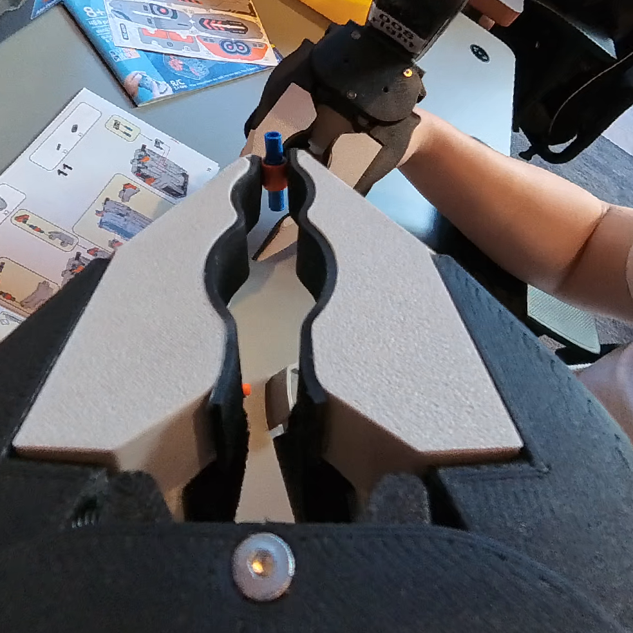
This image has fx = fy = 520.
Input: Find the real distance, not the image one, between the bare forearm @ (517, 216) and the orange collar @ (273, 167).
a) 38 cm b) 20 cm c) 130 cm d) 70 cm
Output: a
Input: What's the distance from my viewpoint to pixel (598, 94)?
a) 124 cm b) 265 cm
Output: a
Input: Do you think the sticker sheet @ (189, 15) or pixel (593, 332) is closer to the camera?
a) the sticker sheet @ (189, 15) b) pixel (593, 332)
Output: a
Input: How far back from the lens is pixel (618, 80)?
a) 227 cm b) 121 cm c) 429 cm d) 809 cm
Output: b
